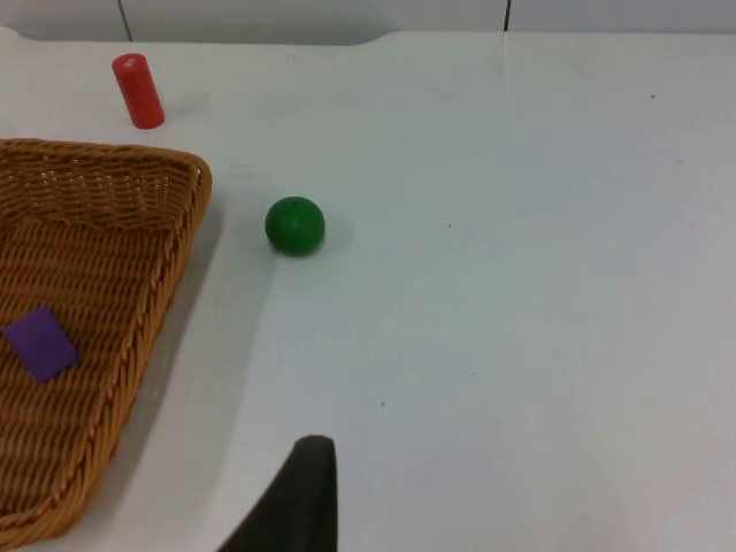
Input: What would you say the width of the red cylinder is? Round it.
Output: 3 cm
Input: Next: overall length of the red cylinder. Round it.
Output: 6 cm
Input: Is the width of the green ball above 6.8 cm? Reply YES or NO.
Output: NO
Input: So how far away from us is the green ball in this picture? Round it.
Output: 49 cm
